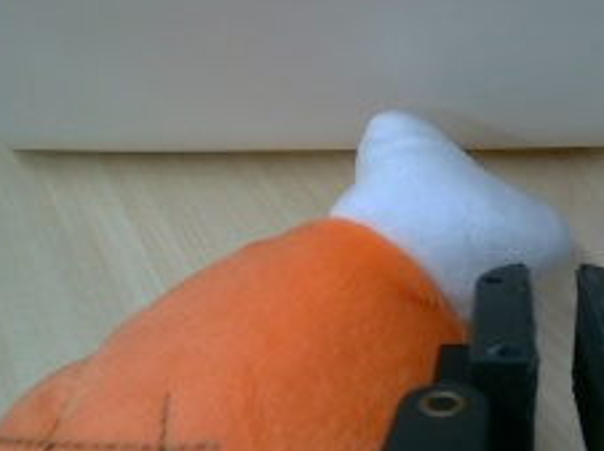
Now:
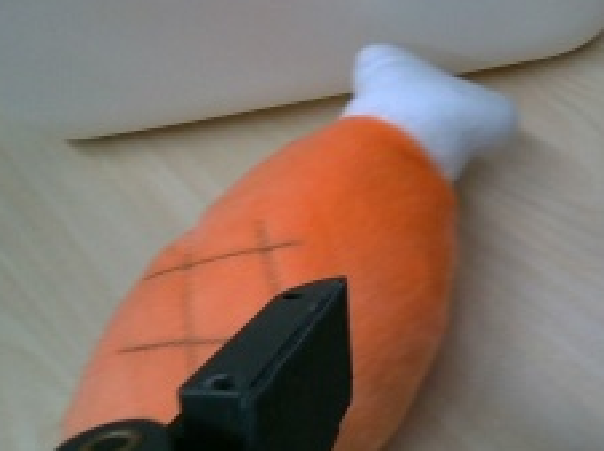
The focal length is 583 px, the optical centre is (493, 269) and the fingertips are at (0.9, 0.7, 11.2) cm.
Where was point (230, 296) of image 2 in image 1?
out of view
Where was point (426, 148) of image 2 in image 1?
[438, 284]
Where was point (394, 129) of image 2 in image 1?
[397, 253]
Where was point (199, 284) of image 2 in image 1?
out of view
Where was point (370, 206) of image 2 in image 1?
[337, 391]
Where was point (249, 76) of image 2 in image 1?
[234, 115]
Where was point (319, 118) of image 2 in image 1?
[318, 175]
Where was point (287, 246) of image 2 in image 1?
out of view
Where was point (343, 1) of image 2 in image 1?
[361, 50]
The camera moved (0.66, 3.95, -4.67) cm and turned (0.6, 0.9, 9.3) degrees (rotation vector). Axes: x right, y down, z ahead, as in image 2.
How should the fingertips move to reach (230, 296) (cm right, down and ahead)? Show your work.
In image 1: out of view, so can't triangulate
Depth by eye ≈ 12.1 cm
Right of the camera = (x − centre x) × depth / focal length = (230 − 493) × 12.1 / 583 = -5.5 cm
Down from the camera = (y − centre y) × depth / focal length = (296 − 269) × 12.1 / 583 = 0.6 cm
Offset = (right, down, depth) − fingertips = (-5.5, 0.6, 12.1) − (0.9, 0.7, 11.2) = (-6.4, -0.1, 0.9) cm
Between the fingers? no
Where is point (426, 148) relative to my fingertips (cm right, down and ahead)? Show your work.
In image 1: (438, 284)
Lens distortion: small
Corrected for the turn = (438, 284) rotated by (-0.6, -0.9, -9.3) degrees = (432, 300)
Disparity in y = 300 − 148 = 152 px
Pixels from centre = 300 − 269 = 31 px
Depth = (focal length × move down − pixels from centre × move ahead) / disparity = (583 × 3.95 − 31 × (-4.67)) / 152 = (2302.85 − (-144.77)) / 152 = 2447.62 / 152 = 16.1 cm
Right of the camera = (x − centre x) × depth / focal length = (426 − 493) × 16.1 / 583 = -1.9 cm
Down from the camera = (y − centre y) × depth / focal length = (148 − 269) × 16.1 / 583 = -3.3 cm
Offset = (right, down, depth) − fingertips = (-1.9, -3.3, 16.1) − (0.9, 0.7, 11.2) = (-2.8, -4.0, 4.9) cm
Between the fingers? no
